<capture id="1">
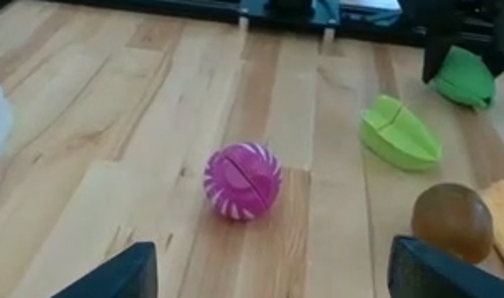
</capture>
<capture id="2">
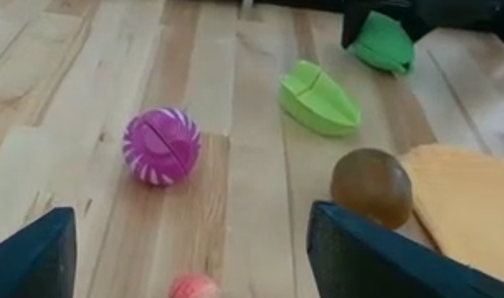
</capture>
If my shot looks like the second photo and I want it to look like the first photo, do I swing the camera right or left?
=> left
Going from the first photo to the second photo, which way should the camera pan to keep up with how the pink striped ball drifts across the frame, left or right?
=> left
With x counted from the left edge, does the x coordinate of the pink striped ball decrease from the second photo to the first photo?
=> no
